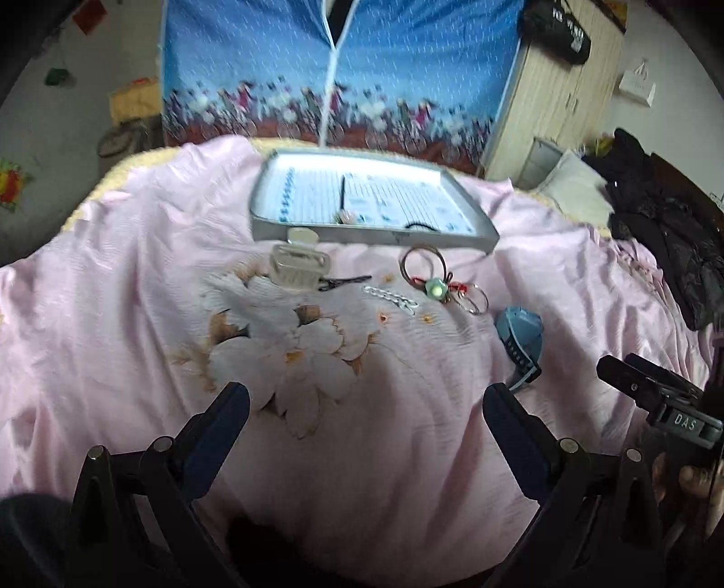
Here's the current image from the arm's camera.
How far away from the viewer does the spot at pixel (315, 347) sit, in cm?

19.0

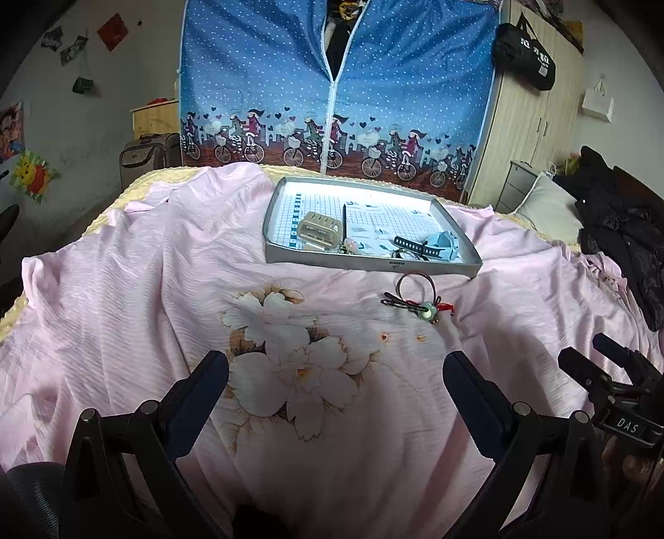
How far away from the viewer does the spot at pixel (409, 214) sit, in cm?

51.0

